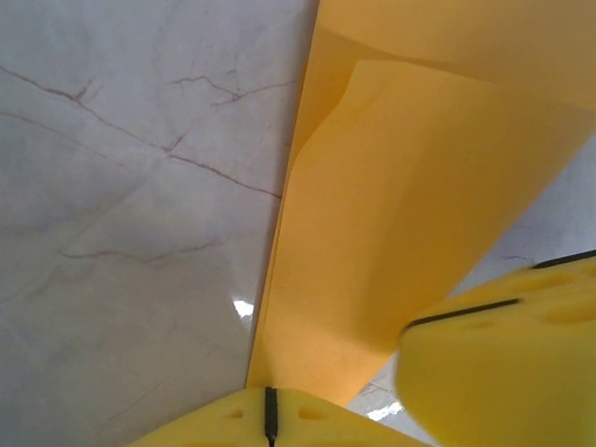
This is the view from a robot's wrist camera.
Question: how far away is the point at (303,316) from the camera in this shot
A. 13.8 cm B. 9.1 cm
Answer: B. 9.1 cm

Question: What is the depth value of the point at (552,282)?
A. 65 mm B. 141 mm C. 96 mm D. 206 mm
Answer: C. 96 mm

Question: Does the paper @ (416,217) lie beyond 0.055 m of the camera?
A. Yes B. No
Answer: A. Yes

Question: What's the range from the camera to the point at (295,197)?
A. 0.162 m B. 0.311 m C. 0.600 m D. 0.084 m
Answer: D. 0.084 m

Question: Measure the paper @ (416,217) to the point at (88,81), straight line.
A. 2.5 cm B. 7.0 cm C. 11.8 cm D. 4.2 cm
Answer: B. 7.0 cm

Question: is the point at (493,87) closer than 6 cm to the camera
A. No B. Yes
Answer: A. No

